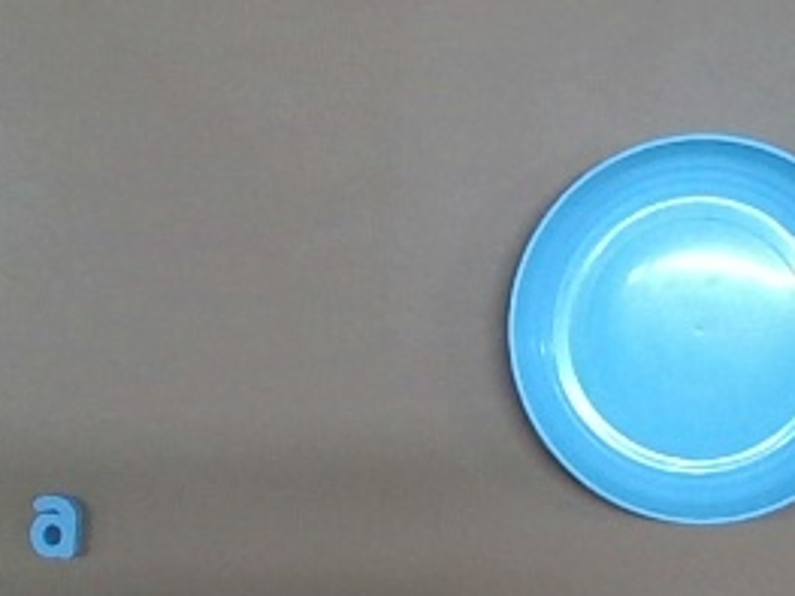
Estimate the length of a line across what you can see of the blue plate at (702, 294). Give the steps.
Physical size ≈ 19.6 cm
Edge pixels: (702, 137), (702, 521)
Size in pixels = 521 - 137 = 384 px
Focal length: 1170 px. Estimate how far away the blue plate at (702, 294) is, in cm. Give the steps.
Depth = focal length · physical size / size in pixels = 1170 · 19.6 / 384 = 59.7 cm
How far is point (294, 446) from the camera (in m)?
0.62
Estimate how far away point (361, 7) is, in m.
0.61
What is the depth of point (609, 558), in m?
0.62
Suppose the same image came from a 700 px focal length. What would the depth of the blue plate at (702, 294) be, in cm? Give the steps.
Depth = focal length · physical size / size in pixels = 700 · 19.6 / 384 = 35.7 cm
